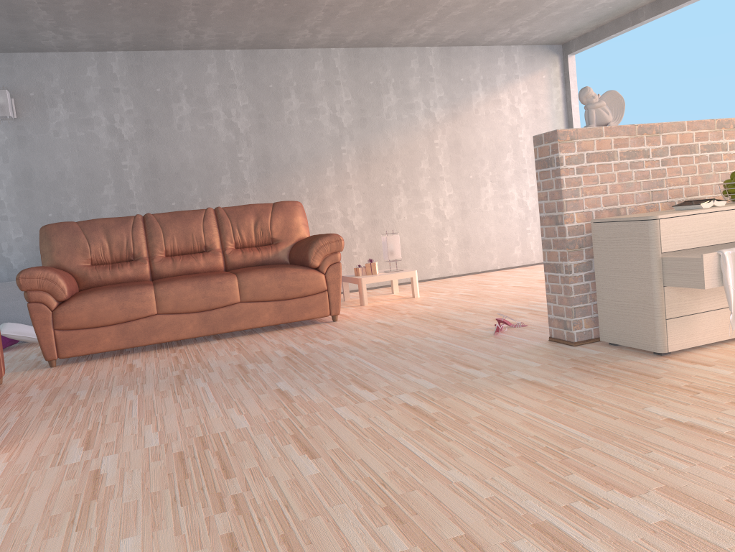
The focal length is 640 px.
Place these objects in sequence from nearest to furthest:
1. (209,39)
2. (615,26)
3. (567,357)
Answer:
(567,357) → (209,39) → (615,26)

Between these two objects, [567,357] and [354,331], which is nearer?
[567,357]

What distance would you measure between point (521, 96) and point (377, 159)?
1891 mm

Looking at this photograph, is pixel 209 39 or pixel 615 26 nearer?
pixel 209 39

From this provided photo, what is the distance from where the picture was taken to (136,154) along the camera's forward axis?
583 centimetres

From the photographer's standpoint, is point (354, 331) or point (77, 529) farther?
point (354, 331)

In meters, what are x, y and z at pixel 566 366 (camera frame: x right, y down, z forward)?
(0.87, 0.40, 2.77)

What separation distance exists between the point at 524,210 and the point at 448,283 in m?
1.50

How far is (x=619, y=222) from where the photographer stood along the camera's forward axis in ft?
9.46

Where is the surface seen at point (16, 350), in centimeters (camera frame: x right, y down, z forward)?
(-278, 59, 505)

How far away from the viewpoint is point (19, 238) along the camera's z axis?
18.2 ft

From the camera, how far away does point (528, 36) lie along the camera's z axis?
677cm

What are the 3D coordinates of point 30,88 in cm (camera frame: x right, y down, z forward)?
(-292, -163, 552)

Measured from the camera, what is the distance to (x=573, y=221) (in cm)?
310

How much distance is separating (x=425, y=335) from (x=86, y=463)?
213 cm

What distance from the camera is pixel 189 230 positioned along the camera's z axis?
503 centimetres

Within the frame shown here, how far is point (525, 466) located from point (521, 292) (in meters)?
3.54

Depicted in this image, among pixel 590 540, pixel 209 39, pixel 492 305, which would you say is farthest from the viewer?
pixel 209 39

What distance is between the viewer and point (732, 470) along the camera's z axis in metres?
1.61

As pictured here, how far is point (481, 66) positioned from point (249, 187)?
9.51ft

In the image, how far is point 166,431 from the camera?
8.09 ft

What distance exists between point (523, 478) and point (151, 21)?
186 inches

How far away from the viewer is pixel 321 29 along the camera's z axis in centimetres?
576
